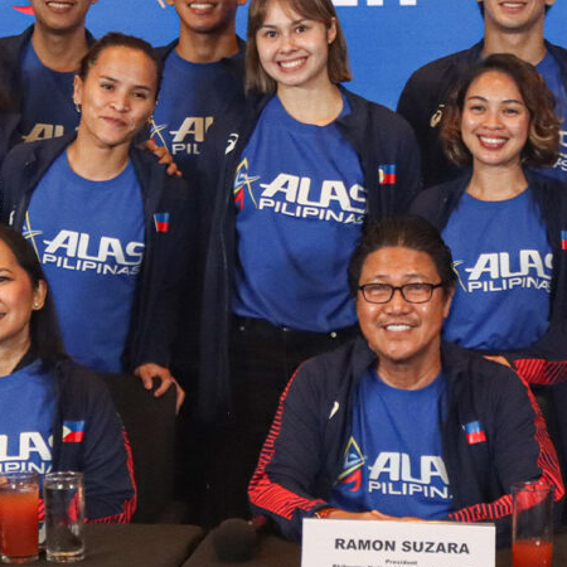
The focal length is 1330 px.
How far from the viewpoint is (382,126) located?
3.01 m

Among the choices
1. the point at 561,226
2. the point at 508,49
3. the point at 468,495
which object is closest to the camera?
the point at 468,495

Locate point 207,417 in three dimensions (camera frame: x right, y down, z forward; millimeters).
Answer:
(-175, 309, 3098)

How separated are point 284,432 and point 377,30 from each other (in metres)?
2.26

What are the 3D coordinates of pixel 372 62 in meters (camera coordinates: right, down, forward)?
(0.29, -0.72, 4.29)

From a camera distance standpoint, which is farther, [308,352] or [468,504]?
[308,352]

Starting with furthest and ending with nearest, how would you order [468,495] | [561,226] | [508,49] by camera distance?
1. [508,49]
2. [561,226]
3. [468,495]

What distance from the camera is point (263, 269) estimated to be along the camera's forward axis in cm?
301

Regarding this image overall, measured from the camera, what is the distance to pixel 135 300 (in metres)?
3.02

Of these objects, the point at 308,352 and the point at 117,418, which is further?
the point at 308,352

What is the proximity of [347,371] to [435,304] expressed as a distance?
20cm

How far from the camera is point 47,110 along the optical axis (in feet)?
11.5

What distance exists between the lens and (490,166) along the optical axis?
9.25 feet

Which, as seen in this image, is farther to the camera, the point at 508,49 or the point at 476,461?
the point at 508,49

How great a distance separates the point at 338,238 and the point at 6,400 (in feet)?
2.91

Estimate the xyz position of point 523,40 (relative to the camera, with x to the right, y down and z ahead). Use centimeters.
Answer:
(60, -60, 328)

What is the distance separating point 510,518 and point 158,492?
2.76 ft

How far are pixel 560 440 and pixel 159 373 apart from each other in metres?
0.87

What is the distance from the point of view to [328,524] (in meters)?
1.86

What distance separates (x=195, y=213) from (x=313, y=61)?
462mm

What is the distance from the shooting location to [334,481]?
7.59 ft

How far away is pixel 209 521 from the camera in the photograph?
3.25 m

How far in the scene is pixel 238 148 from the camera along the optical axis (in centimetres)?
306
